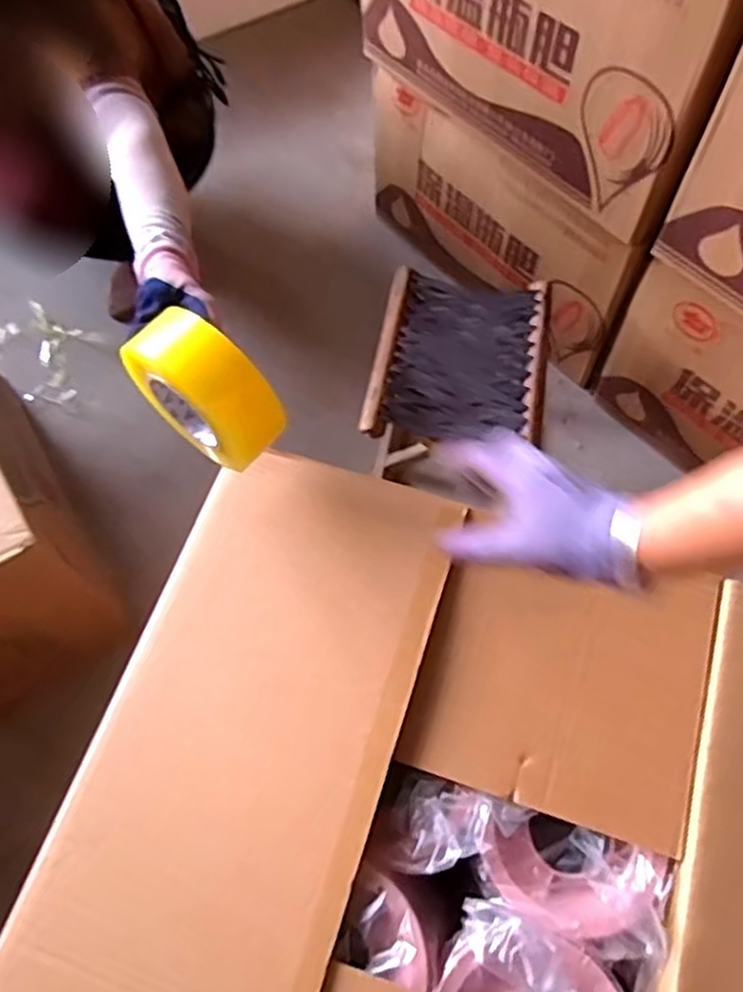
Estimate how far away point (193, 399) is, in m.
0.586
